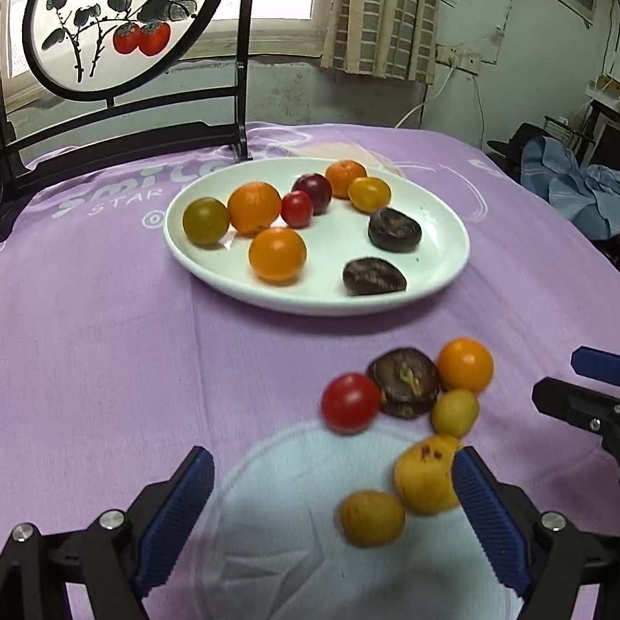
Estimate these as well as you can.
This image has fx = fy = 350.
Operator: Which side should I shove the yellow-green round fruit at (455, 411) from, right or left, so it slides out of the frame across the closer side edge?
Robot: Left.
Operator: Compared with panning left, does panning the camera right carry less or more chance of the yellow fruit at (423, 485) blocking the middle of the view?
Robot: More.
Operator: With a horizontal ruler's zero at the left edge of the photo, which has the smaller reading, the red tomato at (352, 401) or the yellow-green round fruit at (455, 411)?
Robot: The red tomato.
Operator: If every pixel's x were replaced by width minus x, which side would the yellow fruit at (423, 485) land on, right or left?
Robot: Left.
